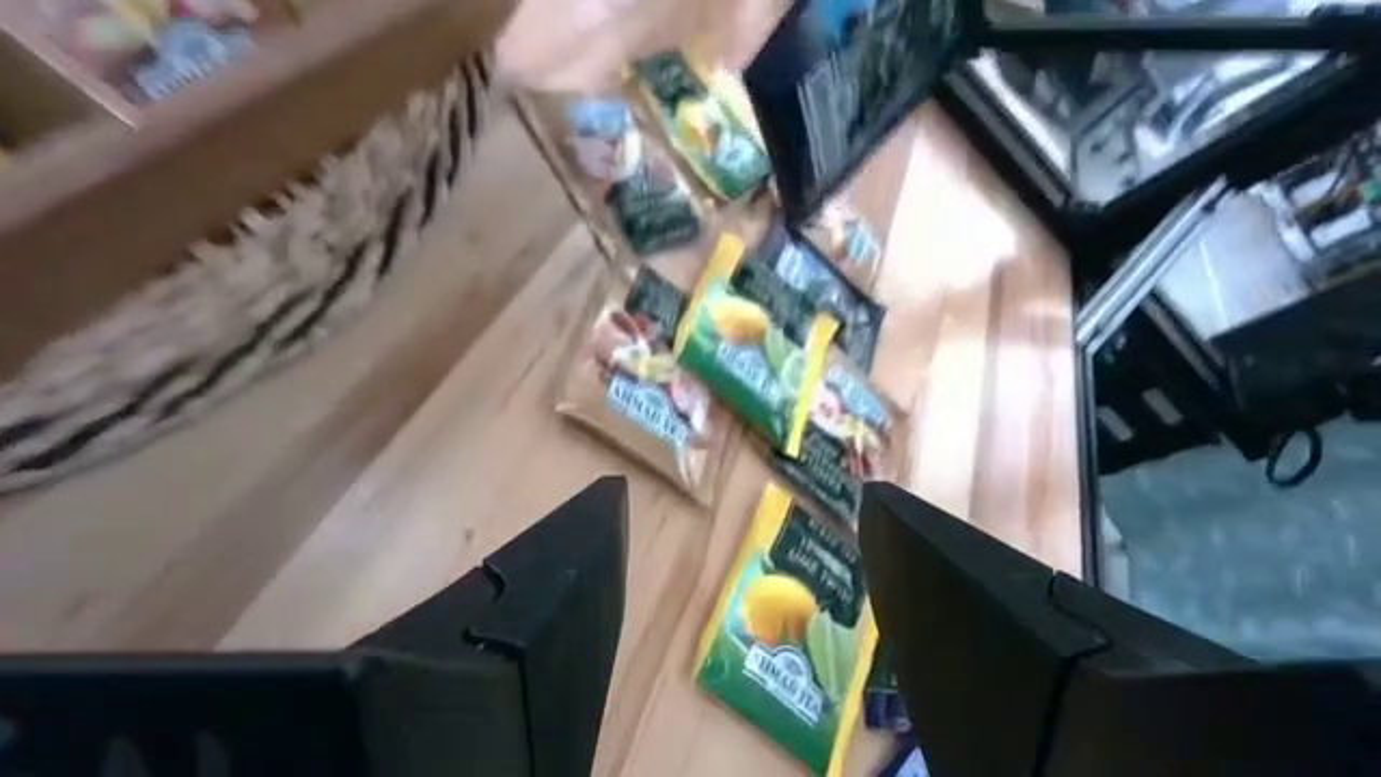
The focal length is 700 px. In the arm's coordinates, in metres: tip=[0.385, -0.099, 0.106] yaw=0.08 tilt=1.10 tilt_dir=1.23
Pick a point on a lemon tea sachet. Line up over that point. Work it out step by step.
Lemon tea sachet: pixel (788, 639)
Where the gripper would land: (487, 649)
Gap right in the image ≈ 0.099 m
Gap up in the image ≈ 0.017 m
Image right, in the arm's axes = (cos(yaw), sin(yaw)) = (cos(0.08), sin(0.08)) = (0.997, 0.080)
Image up, in the arm's axes = (-sin(yaw), cos(yaw)) = (-0.080, 0.997)
Move = gap right · image right + gap up · image up = 0.099 · (0.997, 0.080) + 0.017 · (-0.080, 0.997) = (0.097, 0.025) m
New position = tip + move = (0.385, -0.099) + (0.097, 0.025) = (0.482, -0.074) m
Distance to move = √(0.097² + 0.025²) = 0.100 m
Lined up to begin with (within 0.02 m)? 0.100 ≥ 0.02, so no
